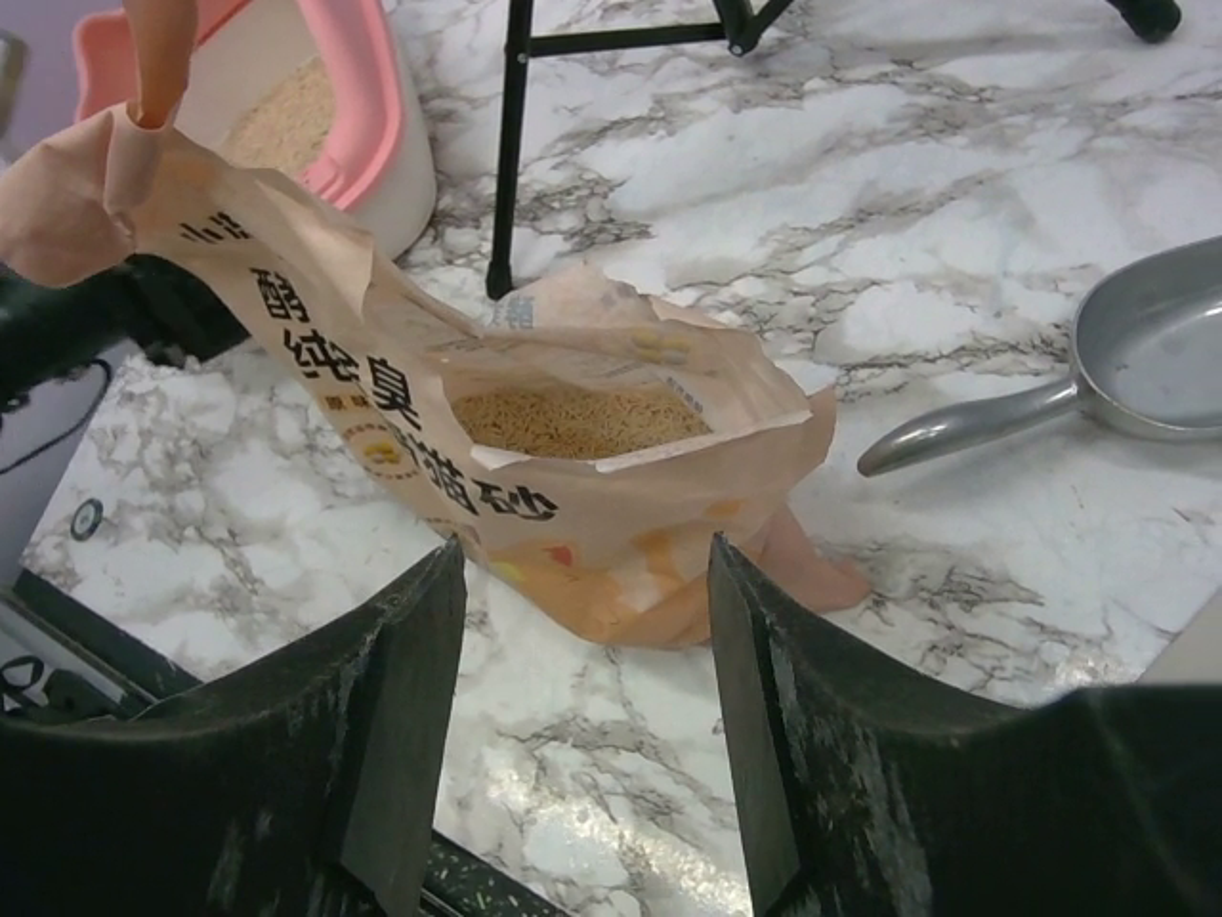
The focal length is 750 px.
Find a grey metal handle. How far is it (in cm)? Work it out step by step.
Position in the image: (944, 430)
Endpoints: (862, 457), (1077, 390)
Size in pixels = sqrt((1077 - 862)**2 + (457 - 390)**2) = 225 px
Physical size ~ 9.2 cm
Distance from the camera = focal length * physical size / size in pixels = 750 * 9.2 / 225 = 30.7 cm
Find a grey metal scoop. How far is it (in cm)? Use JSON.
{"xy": [1142, 377], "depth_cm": 32.9}
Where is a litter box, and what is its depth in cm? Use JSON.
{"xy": [363, 157], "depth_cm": 50.7}
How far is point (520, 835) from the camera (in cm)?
38.5
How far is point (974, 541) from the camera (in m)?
0.337
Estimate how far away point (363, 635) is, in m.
0.098
